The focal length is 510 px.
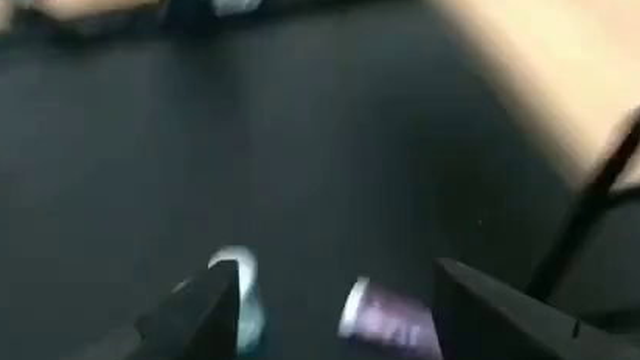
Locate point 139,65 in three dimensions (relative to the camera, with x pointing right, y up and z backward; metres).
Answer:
(-0.192, 0.121, -0.520)

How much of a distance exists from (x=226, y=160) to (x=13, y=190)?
0.595 feet

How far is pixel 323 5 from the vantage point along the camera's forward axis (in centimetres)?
58.1

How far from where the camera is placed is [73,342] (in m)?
0.305

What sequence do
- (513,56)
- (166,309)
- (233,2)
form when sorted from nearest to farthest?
(166,309), (513,56), (233,2)

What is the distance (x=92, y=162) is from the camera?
0.420 metres

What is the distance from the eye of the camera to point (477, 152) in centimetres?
41.1

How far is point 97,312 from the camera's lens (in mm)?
319

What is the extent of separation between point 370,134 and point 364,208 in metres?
0.084

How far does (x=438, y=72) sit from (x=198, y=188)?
255mm

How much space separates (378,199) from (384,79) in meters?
0.153

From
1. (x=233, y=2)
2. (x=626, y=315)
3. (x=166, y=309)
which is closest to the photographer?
(x=166, y=309)

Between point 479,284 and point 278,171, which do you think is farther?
point 278,171

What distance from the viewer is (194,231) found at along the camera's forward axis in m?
0.364

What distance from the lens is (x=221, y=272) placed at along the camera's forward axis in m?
0.094

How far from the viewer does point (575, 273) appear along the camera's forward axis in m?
0.329

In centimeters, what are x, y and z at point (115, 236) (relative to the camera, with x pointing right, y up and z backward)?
(-15.3, -4.2, -36.3)

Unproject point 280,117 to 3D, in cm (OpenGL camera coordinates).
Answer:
(-3.6, 5.6, -45.0)

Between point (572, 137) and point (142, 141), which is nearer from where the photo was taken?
point (572, 137)

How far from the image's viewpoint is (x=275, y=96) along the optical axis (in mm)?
473

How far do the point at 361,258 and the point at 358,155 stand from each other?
0.333ft

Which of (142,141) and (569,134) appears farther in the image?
(142,141)

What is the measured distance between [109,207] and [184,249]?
8.0 cm
